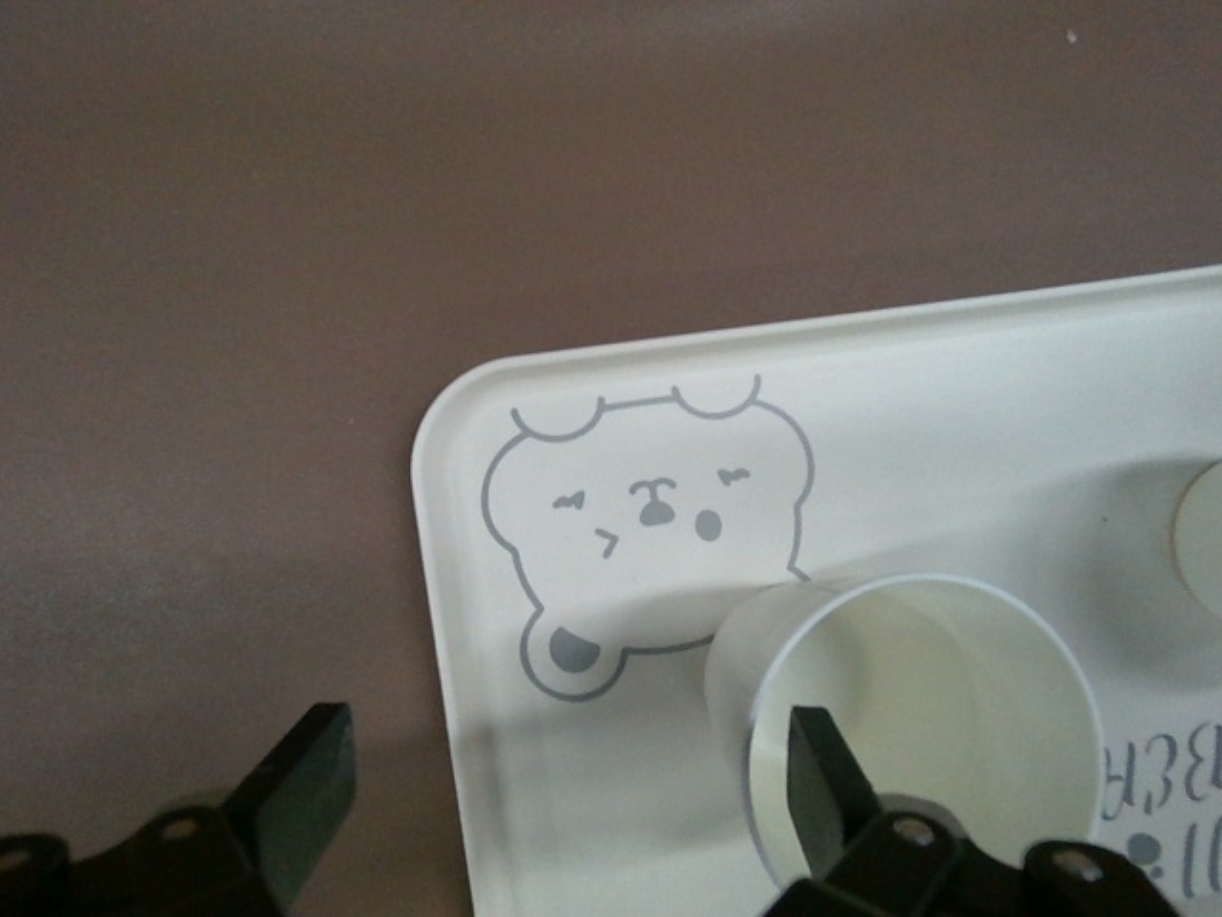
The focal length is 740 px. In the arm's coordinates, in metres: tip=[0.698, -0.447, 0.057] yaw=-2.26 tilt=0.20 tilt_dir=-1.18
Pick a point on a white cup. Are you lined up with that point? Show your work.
White cup: pixel (961, 705)
Spot straight below the gripper: (564, 692)
Gap right in the image ≈ 0.106 m
Gap up in the image ≈ -0.002 m
Image right, in the arm's axes = (cos(yaw), sin(yaw)) = (cos(-2.26), sin(-2.26)) = (-0.636, -0.772)
Image up, in the arm's axes = (-sin(yaw), cos(yaw)) = (0.772, -0.636)
Move = gap right × image right + gap up × image up = 0.106 × (-0.636, -0.772) + (-0.002) × (0.772, -0.636) = (-0.069, -0.081) m
Target = tip + move = (0.698, -0.447) + (-0.069, -0.081) = (0.629, -0.528) m
Distance to move = √((-0.069)² + (-0.081)²) = 0.106 m
Lined up (within 0.02 m)? 0.106 ≥ 0.02, so no
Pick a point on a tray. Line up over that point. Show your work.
Tray: pixel (1016, 440)
Spot straight below the gripper: (564, 692)
Gap right in the image ≈ 0.147 m
Gap up in the image ≈ 0.075 m
Image right, in the arm's axes = (cos(yaw), sin(yaw)) = (cos(-2.26), sin(-2.26)) = (-0.636, -0.772)
Image up, in the arm's axes = (-sin(yaw), cos(yaw)) = (0.772, -0.636)
Move = gap right × image right + gap up × image up = 0.147 × (-0.636, -0.772) + 0.075 × (0.772, -0.636) = (-0.036, -0.161) m
Target = tip + move = (0.698, -0.447) + (-0.036, -0.161) = (0.662, -0.608) m
Distance to move = √((-0.036)² + (-0.161)²) = 0.165 m
Lined up before the move (within 0.02 m)? 0.165 ≥ 0.02, so no
